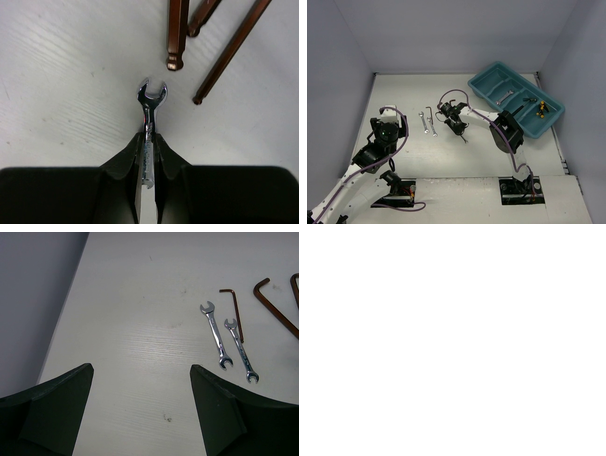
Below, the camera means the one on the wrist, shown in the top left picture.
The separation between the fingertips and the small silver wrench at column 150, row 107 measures 30 mm.
